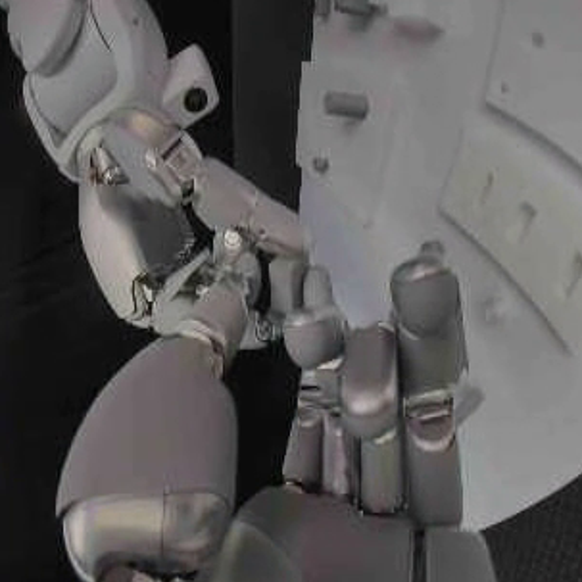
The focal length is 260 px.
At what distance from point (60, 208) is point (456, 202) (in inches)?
66.60

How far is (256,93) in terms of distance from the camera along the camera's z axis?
43.1 centimetres

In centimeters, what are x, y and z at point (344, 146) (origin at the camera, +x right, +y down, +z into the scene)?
(5.1, -10.9, 23.4)

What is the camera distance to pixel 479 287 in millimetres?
149

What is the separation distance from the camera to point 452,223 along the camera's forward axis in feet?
0.528

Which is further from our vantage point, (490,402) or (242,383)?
(242,383)

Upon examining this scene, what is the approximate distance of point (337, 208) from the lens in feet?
0.940

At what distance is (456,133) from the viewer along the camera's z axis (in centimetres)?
14.2

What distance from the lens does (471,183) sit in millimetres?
139

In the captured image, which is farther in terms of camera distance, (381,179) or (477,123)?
(381,179)

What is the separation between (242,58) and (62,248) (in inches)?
55.03

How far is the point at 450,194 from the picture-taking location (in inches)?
6.09

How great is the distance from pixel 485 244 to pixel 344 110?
0.129 metres

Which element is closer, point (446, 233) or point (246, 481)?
point (446, 233)

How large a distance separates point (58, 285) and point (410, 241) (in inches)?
56.49

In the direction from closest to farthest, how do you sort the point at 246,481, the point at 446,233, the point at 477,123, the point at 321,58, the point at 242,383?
1. the point at 477,123
2. the point at 446,233
3. the point at 321,58
4. the point at 246,481
5. the point at 242,383

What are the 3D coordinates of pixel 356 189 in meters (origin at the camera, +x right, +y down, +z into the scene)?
(0.060, -0.076, 0.234)

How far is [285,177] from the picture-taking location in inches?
15.91

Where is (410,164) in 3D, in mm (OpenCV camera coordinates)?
(91, -80, 184)

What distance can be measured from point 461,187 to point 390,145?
2.73 inches

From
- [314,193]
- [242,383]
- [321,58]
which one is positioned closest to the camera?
[321,58]

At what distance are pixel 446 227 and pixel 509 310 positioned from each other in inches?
2.45

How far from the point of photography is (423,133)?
0.544 ft
